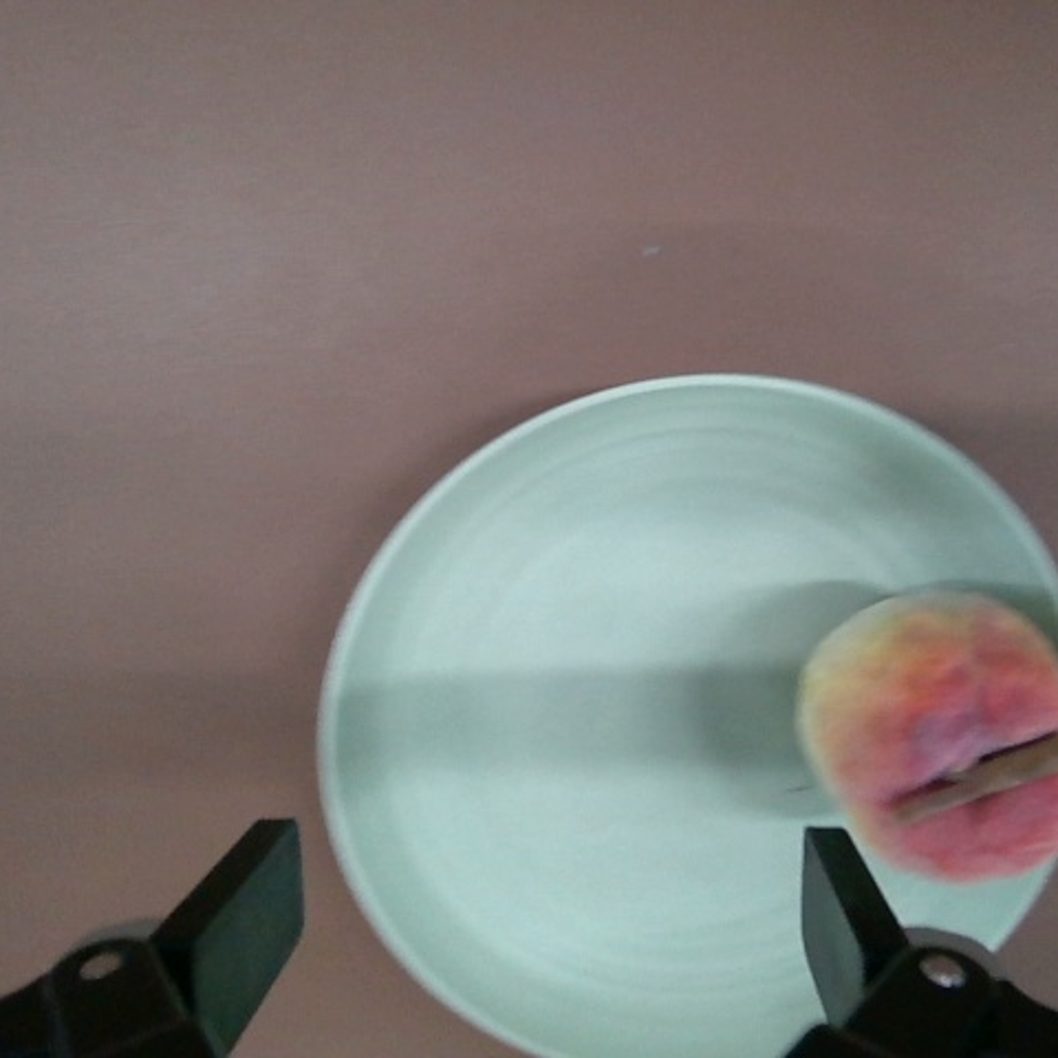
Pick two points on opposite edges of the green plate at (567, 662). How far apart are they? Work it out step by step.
Actual size ≈ 22.2 cm
Edge pixels: (428, 990), (902, 421)
Apparent size = √((902 - 428)² + (990 - 421)²) = 741 px
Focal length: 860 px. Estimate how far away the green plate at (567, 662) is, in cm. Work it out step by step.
Distance = focal length × actual size / apparent size = 860 × 22.2 / 741 = 25.8 cm
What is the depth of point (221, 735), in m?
0.27
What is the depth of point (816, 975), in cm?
13.7
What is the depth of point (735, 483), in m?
0.26
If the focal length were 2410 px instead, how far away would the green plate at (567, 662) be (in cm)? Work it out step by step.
Distance = focal length × actual size / apparent size = 2410 × 22.2 / 741 = 72.2 cm
